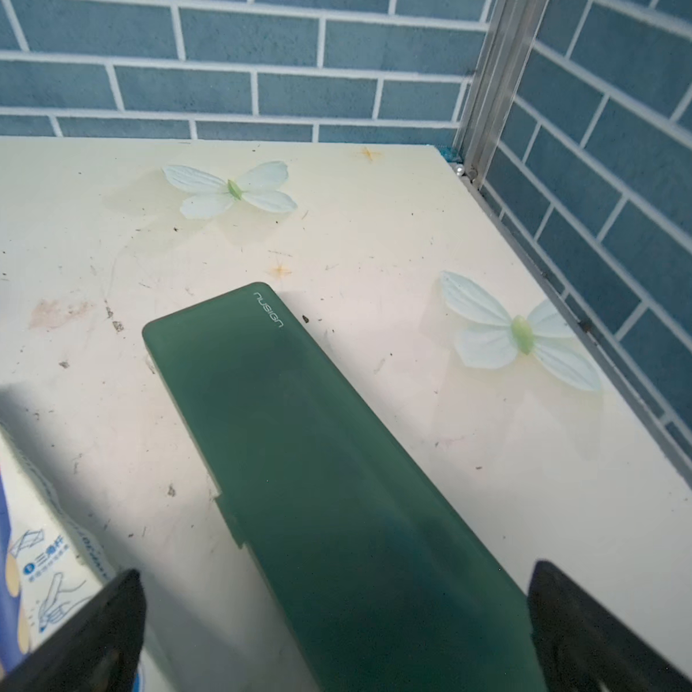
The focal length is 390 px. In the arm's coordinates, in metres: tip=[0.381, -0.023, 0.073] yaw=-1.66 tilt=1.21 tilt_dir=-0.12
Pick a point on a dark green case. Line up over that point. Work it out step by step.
Dark green case: at (399, 599)
Going straight down, the gripper lands at: (314, 621)
Gap right in the picture ≈ 0.030 m
Gap up in the picture ≈ 0.007 m
Picture right, in the arm's axes = (cos(yaw), sin(yaw)) = (cos(-1.66), sin(-1.66)) = (-0.089, -0.996)
Picture up, in the arm's axes = (-sin(yaw), cos(yaw)) = (0.996, -0.089)
Move = gap right × picture right + gap up × picture up = 0.030 × (-0.089, -0.996) + 0.007 × (0.996, -0.089) = (0.004, -0.031) m
Target = tip + move = (0.381, -0.023) + (0.004, -0.031) = (0.385, -0.054) m
Distance to move = √(0.004² + (-0.031)²) = 0.031 m
Lined up already (within 0.02 m)? 0.031 ≥ 0.02, so no
